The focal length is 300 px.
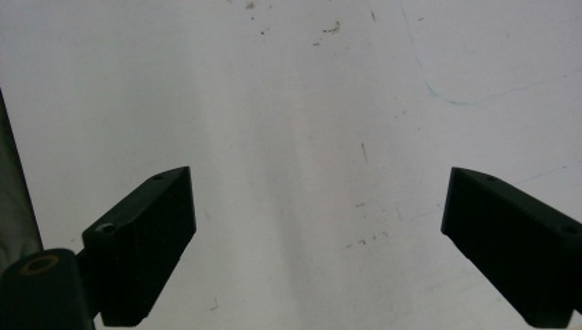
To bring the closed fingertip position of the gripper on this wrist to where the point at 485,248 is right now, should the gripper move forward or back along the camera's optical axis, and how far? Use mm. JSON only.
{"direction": "back", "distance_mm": 31}

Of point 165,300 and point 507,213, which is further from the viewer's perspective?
point 165,300

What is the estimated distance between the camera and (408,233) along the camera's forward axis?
0.748ft

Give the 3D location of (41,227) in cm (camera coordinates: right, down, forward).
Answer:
(-17.3, 4.4, 20.5)

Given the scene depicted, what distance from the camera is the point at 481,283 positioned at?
0.231m

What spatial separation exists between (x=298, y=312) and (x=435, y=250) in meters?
0.115

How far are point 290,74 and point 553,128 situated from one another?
220 millimetres

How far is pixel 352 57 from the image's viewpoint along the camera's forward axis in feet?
0.754

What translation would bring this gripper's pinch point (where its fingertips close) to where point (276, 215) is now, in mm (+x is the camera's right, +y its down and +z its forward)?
(-19, 31, 107)

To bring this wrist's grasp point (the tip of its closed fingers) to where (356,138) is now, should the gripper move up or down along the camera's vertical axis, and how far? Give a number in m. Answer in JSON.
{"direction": "up", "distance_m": 0.027}

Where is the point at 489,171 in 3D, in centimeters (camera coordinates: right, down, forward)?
(15.8, 0.5, 23.6)

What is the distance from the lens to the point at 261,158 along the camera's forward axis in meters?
0.220

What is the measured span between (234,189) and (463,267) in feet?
0.612

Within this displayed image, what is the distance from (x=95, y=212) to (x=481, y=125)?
0.298m

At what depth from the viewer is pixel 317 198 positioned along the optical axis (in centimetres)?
22.3

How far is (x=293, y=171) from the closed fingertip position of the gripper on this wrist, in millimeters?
110

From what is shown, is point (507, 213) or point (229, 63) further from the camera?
point (229, 63)

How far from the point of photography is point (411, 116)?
0.761ft

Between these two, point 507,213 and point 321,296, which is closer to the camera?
point 507,213

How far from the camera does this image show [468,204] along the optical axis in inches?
3.44

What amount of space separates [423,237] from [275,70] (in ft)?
0.557

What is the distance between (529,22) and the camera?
0.804 feet

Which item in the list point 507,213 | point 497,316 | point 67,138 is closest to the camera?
point 507,213

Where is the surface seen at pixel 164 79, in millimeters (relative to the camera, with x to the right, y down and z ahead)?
(-92, -62, 217)

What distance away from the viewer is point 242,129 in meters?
0.220

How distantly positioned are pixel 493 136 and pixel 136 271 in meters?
0.265

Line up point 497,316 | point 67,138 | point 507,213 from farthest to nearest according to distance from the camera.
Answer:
point 497,316 > point 67,138 > point 507,213
